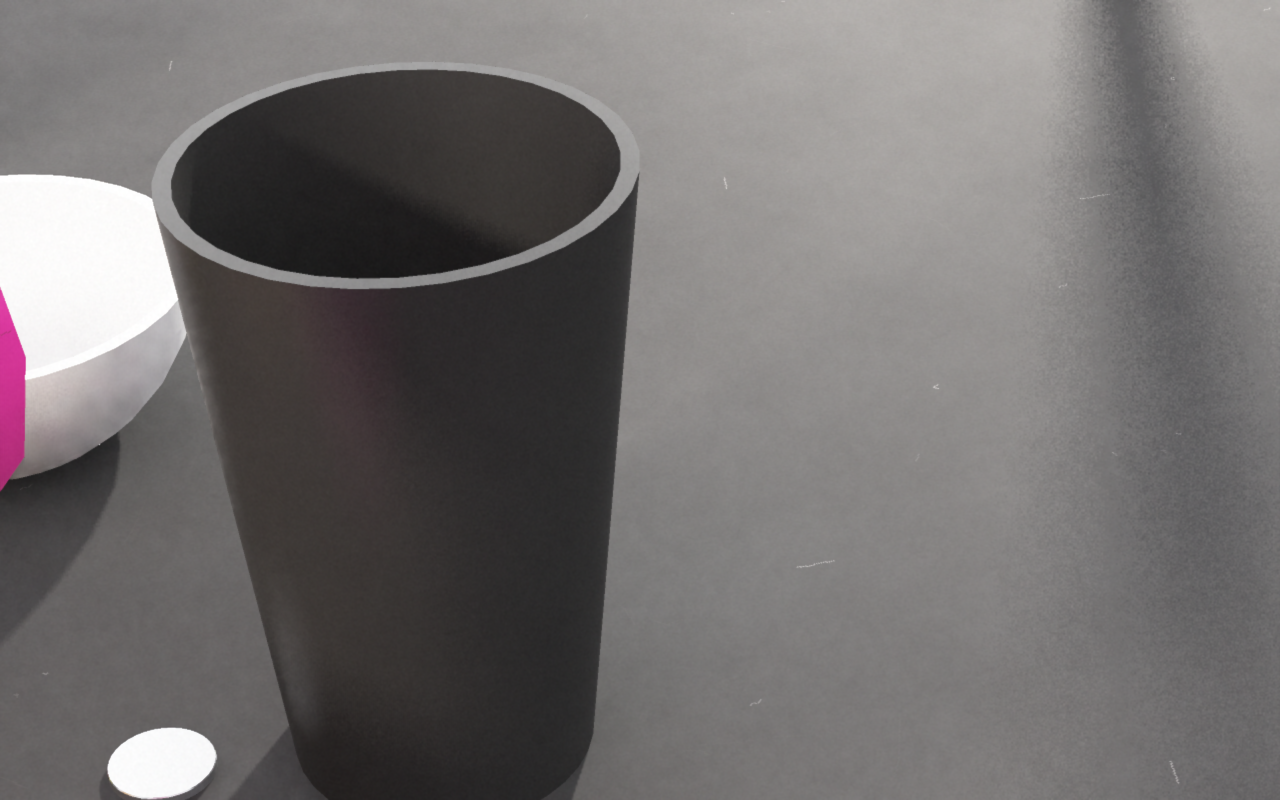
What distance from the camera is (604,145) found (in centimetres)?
43.2

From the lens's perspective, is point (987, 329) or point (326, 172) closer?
point (326, 172)

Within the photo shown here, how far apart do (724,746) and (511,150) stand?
0.11 metres

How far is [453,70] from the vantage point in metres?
0.45

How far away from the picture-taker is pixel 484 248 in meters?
0.46

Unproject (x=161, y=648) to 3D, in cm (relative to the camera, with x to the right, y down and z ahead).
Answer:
(-9.0, 4.7, 50.3)

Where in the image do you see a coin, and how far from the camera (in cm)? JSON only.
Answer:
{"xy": [162, 765], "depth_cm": 47.1}

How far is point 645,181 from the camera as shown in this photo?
655 millimetres

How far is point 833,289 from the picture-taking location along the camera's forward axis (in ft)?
2.00

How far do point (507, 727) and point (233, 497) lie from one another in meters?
0.06

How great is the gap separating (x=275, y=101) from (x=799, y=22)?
0.31 metres

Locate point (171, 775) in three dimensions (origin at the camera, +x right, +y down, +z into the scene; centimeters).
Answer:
(-8.2, 6.6, 46.8)

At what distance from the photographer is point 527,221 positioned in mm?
455

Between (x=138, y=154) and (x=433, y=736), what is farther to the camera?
(x=138, y=154)

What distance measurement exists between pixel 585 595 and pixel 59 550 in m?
0.14

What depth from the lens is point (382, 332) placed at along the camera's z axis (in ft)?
1.29

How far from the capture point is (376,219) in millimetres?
460

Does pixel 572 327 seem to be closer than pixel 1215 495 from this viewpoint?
Yes
